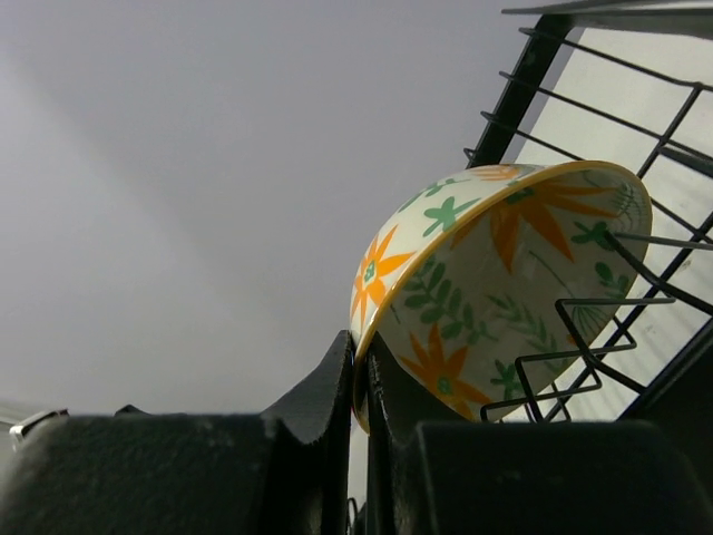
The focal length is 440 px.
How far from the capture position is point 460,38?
50.3cm

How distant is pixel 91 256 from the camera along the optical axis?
2.239 ft

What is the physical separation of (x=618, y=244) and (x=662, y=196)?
0.493 feet

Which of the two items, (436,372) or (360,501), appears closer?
(436,372)

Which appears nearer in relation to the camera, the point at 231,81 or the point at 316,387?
the point at 316,387

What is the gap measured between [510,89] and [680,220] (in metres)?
0.123

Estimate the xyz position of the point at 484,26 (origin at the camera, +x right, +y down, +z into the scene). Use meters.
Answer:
(0.136, -0.283, 0.496)

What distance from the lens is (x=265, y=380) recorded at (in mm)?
811

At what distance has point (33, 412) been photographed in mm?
874

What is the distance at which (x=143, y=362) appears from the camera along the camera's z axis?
801 mm

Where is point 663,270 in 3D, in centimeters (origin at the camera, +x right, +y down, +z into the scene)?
(17.7, -0.2, 25.7)

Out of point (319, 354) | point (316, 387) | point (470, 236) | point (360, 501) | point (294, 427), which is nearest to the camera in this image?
point (294, 427)

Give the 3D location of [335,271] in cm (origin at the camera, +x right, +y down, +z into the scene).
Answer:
(-4.5, -0.5, 67.6)

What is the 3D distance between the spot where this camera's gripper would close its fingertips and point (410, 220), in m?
0.041

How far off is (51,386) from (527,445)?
3.433ft

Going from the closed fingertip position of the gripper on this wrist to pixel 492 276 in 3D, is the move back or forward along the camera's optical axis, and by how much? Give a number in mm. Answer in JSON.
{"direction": "forward", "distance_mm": 36}

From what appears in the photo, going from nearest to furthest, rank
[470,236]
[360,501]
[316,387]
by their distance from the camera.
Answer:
[316,387] → [470,236] → [360,501]

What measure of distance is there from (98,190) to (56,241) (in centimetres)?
12.7

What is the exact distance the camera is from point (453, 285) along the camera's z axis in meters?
0.183

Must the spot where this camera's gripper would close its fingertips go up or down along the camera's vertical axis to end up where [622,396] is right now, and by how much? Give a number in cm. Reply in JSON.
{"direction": "down", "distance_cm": 5.5}

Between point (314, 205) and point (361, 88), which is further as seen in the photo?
point (314, 205)

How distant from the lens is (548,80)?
51.6cm

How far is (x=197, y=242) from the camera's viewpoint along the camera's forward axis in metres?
0.662

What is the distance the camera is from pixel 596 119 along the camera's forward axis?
378 millimetres

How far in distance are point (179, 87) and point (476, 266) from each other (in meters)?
0.514

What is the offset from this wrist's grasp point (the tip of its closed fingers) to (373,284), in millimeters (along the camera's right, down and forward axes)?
(4, -15, -22)

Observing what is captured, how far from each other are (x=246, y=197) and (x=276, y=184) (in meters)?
0.050
